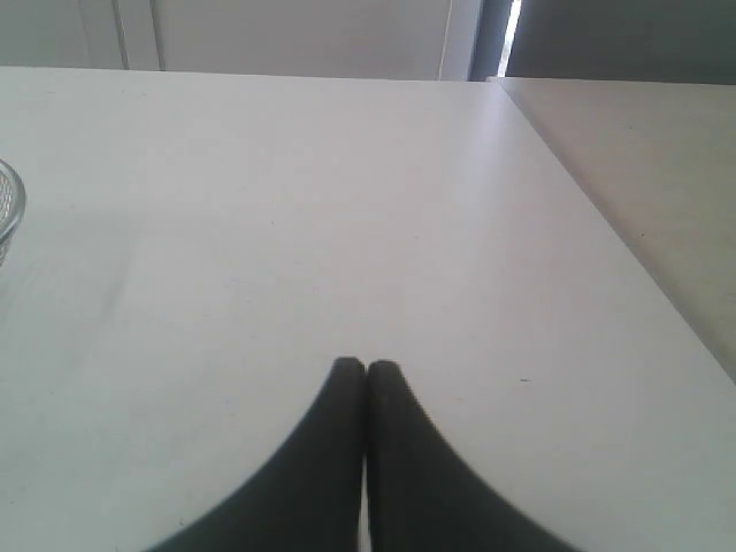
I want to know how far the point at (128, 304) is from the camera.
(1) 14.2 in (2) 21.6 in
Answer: 1
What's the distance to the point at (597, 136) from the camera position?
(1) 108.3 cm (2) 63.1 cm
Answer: 2
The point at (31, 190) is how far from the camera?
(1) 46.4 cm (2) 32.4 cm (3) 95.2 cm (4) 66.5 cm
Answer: 1
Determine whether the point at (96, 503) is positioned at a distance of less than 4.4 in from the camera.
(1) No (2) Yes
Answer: 1
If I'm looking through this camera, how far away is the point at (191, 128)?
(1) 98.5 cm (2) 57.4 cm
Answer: 2
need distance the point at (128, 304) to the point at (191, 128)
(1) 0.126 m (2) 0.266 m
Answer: 2
